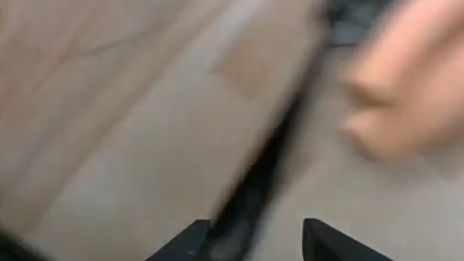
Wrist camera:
Prompt: Which side would I find the blurred orange handle seen at x=452, y=62 on relative to my fingers, left or right?
Response: Right

Prompt: The distance from the gripper fingertips to the thin black utensil seen at x=257, y=181 is what (inches)?
Response: ~0.8 inches

Prompt: How much reach is still needed along the approach axis to get level with the blurred orange handle seen at x=452, y=62 (inches)?
Response: ~0.6 inches

